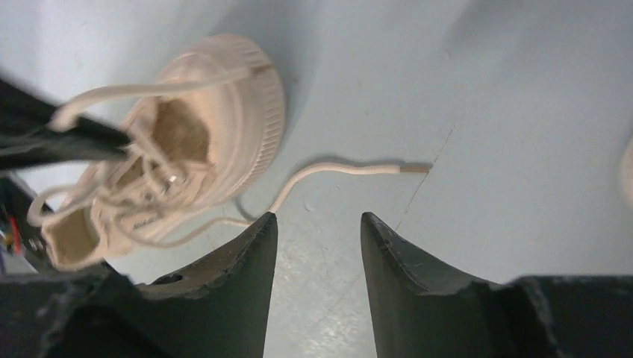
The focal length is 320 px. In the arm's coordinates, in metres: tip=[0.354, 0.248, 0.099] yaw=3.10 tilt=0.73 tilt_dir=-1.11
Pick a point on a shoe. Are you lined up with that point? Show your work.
Shoe: pixel (203, 124)
Spot straight below the gripper: (368, 174)
Offset right in the picture: about -0.110 m
Offset up in the picture: about 0.035 m
Picture right, in the arm's axes = (cos(yaw), sin(yaw)) = (cos(3.10), sin(3.10)) = (-0.999, 0.042)
Picture up, in the arm's axes = (-sin(yaw), cos(yaw)) = (-0.042, -0.999)
Move = offset right * picture right + offset up * picture up = -0.110 * (-0.999, 0.042) + 0.035 * (-0.042, -0.999) = (0.108, -0.040) m
New position = tip + move = (0.354, 0.248) + (0.108, -0.040) = (0.462, 0.208) m
Length of the move = sqrt(0.108^2 + (-0.040)^2) = 0.115 m
Lined up (within 0.02 m)? 0.115 >= 0.02, so no
